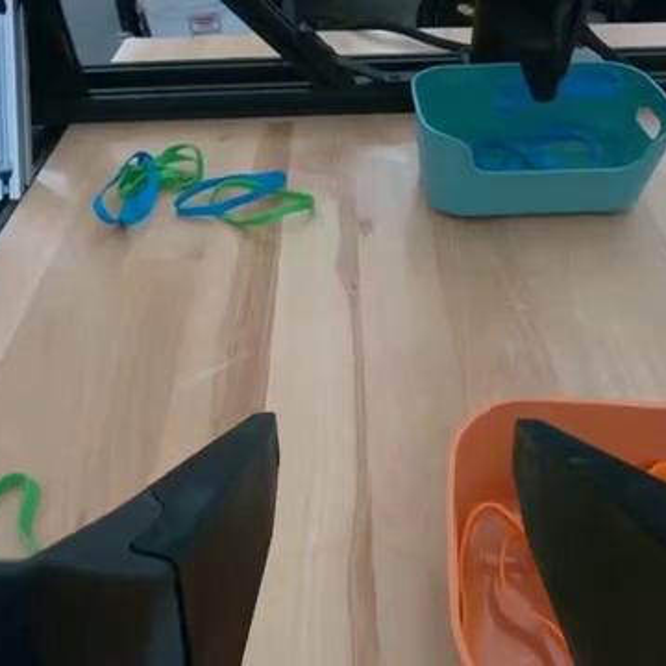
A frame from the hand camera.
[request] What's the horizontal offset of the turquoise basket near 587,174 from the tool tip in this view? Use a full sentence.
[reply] The TCP must translate sideways to align with the turquoise basket near 587,174, by 13 centimetres right.
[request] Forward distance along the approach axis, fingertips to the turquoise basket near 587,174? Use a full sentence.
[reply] Ignoring sideways offset, the turquoise basket near 587,174 is ahead of the fingertips along the gripper's pointing direction by 27 centimetres.
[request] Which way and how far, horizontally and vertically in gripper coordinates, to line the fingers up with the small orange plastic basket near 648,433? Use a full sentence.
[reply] In the tool frame, pointing the fingers straight at the small orange plastic basket near 648,433 calls for a shift of 10 centimetres right and 5 centimetres down.
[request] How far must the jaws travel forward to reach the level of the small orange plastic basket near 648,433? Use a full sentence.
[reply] Depth-wise, along the approach, the small orange plastic basket near 648,433 lies in front of the fingers by 9 centimetres.
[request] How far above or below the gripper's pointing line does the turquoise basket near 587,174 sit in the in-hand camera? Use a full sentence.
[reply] Measured in the wrist cam image, the turquoise basket near 587,174's vertical distance from the end effector's aim line is 2 centimetres up.
